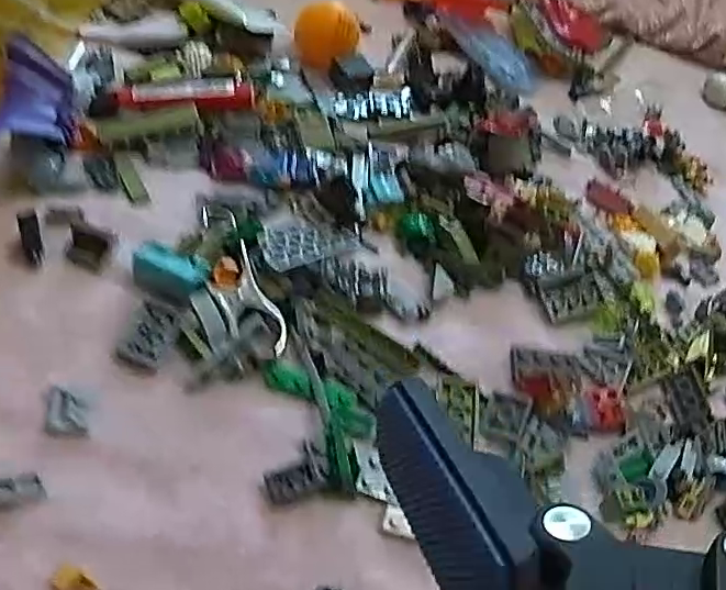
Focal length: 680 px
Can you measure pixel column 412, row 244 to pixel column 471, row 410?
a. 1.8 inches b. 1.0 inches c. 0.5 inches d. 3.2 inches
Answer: d
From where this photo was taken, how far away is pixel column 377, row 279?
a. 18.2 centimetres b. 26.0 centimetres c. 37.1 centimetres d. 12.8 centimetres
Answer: b
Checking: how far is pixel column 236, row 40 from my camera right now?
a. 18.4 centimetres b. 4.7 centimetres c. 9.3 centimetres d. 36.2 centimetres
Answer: d
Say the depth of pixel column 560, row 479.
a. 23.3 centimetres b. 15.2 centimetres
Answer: a
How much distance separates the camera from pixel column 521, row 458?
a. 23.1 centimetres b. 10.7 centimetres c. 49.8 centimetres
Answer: a
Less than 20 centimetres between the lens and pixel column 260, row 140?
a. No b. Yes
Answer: a
